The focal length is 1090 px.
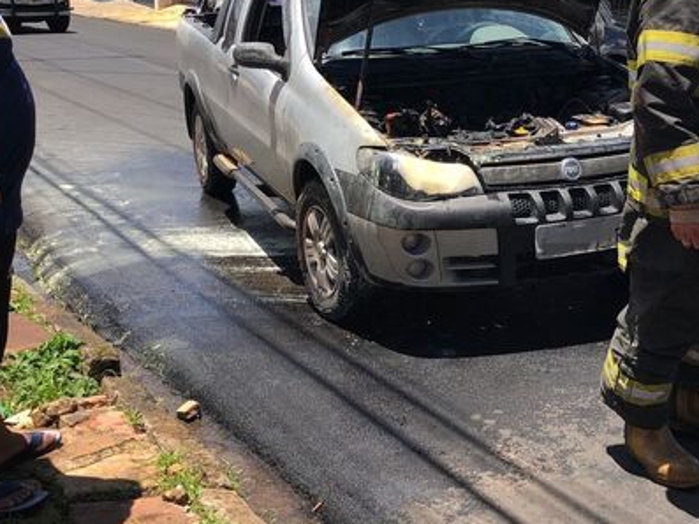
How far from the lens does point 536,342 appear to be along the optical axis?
16.6ft

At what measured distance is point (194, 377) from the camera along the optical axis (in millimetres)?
4875

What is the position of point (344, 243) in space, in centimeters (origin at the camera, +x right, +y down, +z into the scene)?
(-2, -8, 504)

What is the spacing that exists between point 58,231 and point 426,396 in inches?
143

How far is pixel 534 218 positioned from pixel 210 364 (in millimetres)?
1599

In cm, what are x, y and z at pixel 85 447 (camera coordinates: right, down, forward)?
(-95, 67, 402)

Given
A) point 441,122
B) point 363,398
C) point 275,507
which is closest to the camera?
point 275,507

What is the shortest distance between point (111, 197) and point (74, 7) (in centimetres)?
3514

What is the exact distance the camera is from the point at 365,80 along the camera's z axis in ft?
18.8

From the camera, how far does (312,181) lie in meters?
5.38

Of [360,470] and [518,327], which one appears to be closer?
[360,470]

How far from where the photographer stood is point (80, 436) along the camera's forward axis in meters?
4.11

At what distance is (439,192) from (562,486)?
147 cm

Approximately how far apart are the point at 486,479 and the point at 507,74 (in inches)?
113

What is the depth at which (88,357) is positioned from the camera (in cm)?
478

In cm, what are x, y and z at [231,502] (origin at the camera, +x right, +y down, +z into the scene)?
(-39, 80, 365)

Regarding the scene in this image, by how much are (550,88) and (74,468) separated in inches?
134

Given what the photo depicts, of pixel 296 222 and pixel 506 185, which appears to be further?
pixel 296 222

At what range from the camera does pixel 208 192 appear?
797cm

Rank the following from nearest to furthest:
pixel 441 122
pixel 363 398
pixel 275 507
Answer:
pixel 275 507
pixel 363 398
pixel 441 122

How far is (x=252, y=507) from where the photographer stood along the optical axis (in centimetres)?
373

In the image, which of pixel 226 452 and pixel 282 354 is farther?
pixel 282 354

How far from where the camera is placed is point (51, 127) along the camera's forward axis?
36.4ft
